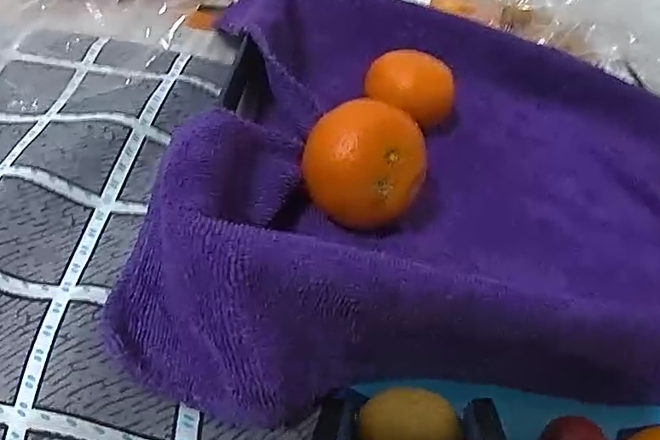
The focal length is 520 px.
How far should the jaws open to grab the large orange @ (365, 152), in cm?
3.9 cm
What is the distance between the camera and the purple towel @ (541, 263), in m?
0.195 m
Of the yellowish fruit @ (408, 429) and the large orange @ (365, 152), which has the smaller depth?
the yellowish fruit
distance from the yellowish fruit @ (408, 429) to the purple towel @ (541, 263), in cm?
10.4 cm
